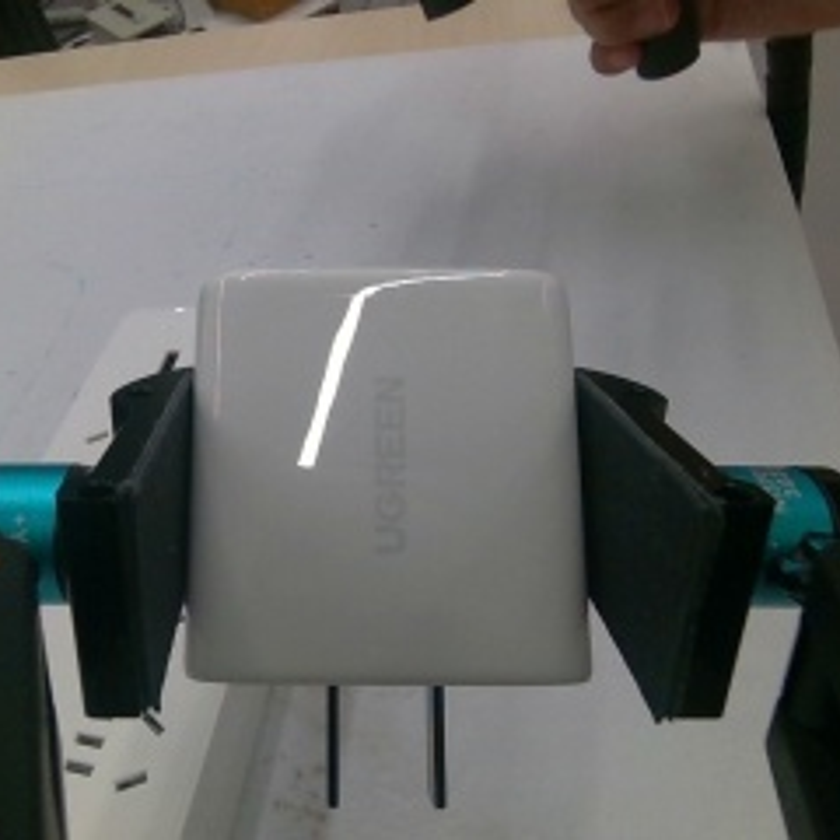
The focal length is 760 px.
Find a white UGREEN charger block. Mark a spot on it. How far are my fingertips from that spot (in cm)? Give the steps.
Where the fingertips would meet: pixel (376, 469), depth ~ 11.4 cm
White UGREEN charger block: pixel (386, 572), depth ~ 9.2 cm
Ahead = object depth - fingertip depth = 9.2 - 11.4 = -2.2 cm
Right of the fingertips ~ -0.1 cm
Down from the fingertips ~ 1.1 cm
Straight-line distance = sqrt(ahead**2 + right**2 + down**2) = sqrt((-2.2)**2 + (-0.1)**2 + 1.1**2) = 2.5 cm
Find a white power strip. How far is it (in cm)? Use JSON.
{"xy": [155, 778], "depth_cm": 17.4}
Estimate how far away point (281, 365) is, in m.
0.097
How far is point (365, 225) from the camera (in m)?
0.346
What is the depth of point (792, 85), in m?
0.328
